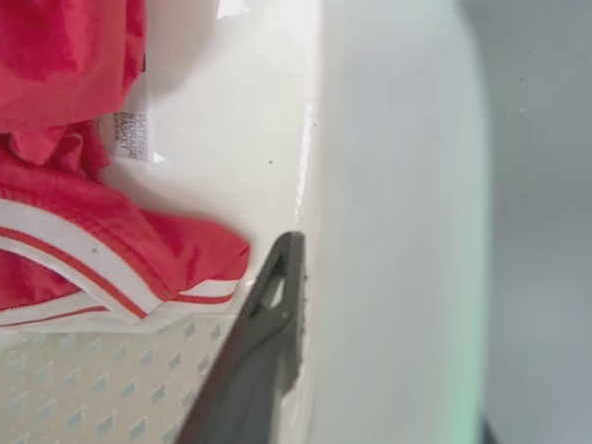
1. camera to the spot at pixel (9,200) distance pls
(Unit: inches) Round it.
Maybe 7 inches.
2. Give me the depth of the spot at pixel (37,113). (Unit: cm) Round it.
The depth is 17 centimetres.
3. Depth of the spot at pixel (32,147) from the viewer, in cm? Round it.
I'd say 18 centimetres.
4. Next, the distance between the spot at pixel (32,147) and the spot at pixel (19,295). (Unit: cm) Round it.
Roughly 5 centimetres.
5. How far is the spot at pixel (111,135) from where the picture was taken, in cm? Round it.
Maybe 22 centimetres.
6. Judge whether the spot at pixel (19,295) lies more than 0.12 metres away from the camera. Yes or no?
Yes
